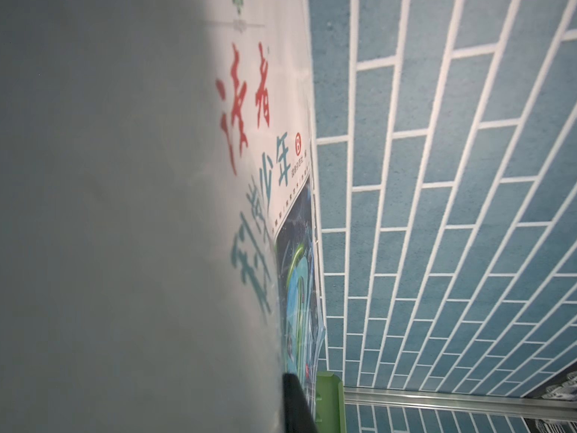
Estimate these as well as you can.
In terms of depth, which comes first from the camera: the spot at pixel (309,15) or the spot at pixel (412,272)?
the spot at pixel (309,15)
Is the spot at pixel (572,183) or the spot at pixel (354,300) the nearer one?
the spot at pixel (572,183)
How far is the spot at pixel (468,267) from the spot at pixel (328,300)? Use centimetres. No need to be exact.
approximately 23 centimetres
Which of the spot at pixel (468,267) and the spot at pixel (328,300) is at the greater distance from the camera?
the spot at pixel (328,300)
